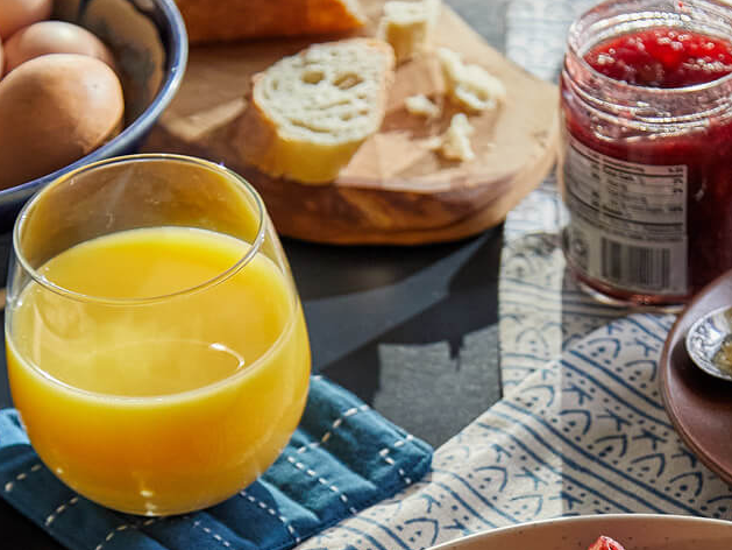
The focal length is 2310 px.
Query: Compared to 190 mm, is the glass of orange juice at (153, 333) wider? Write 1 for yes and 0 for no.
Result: 0
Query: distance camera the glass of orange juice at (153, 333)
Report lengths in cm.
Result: about 63.1 cm
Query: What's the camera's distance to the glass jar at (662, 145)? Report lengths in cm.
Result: about 69.6 cm
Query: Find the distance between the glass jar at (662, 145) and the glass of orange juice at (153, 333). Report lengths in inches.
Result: about 6.6 in
